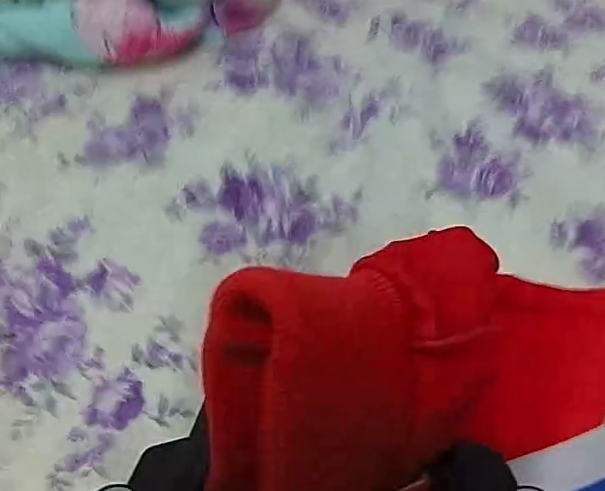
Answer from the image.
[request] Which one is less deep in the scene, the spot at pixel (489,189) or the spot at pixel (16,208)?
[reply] the spot at pixel (16,208)
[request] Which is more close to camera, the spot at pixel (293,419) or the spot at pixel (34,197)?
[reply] the spot at pixel (293,419)
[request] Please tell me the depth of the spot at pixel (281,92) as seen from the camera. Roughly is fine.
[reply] about 24 cm
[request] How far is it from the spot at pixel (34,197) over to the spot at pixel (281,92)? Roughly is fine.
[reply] about 12 cm
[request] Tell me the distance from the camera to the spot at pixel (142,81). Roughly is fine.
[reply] about 24 cm
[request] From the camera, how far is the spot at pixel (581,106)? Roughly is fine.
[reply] about 28 cm
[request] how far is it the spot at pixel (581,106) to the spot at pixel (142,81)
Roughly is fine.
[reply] about 25 cm
